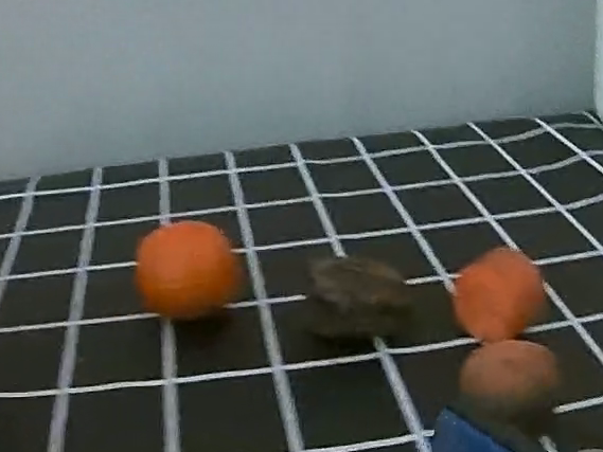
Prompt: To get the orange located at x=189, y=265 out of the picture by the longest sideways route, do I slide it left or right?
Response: right

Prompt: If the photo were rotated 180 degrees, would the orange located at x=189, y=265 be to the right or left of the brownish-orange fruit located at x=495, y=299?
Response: right

